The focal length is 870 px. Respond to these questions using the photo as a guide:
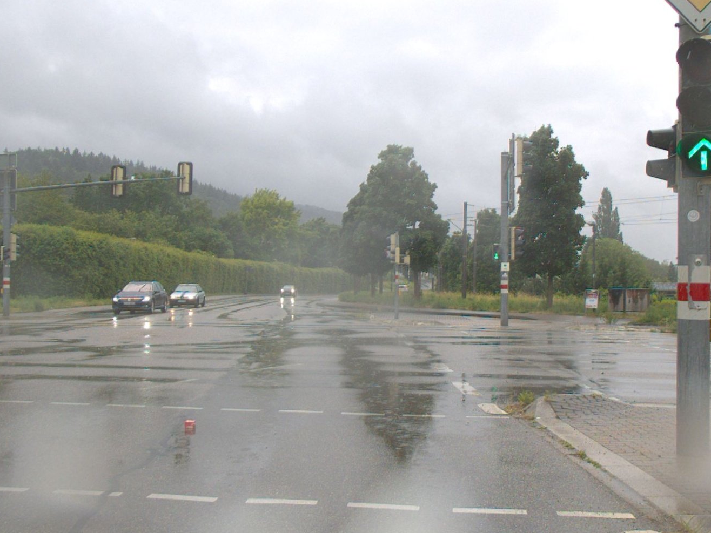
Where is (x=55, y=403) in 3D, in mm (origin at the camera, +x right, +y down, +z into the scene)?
(-3552, 1547, 10283)

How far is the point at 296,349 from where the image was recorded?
18.4 meters

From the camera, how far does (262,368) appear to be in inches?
576

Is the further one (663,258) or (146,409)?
(146,409)

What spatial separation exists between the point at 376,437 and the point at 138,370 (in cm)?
697

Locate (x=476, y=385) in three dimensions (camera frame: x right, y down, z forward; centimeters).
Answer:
(177, 166, 1274)

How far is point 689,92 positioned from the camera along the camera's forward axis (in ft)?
24.6

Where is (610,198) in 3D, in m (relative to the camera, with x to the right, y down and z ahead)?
(2.27, -0.58, 7.81)

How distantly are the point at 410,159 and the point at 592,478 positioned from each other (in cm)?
4907

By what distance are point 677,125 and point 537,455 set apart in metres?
3.09

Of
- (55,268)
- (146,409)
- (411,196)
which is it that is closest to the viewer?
(146,409)

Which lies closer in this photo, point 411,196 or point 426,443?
point 426,443

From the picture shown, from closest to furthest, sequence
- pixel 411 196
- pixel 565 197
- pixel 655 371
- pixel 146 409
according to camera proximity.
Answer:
1. pixel 655 371
2. pixel 146 409
3. pixel 565 197
4. pixel 411 196

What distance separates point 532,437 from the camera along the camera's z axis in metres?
8.47

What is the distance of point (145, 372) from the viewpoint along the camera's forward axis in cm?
1357

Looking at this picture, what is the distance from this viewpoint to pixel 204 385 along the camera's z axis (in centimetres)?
1211

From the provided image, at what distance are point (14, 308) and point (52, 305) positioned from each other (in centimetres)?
241

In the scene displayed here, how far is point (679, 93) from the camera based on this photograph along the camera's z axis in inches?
303

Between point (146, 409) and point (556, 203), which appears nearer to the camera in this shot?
point (146, 409)

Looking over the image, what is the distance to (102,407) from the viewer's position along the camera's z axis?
398 inches

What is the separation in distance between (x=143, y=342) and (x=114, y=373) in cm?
712

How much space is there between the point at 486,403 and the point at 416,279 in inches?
1761

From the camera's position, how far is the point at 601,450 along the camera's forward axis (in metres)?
7.84
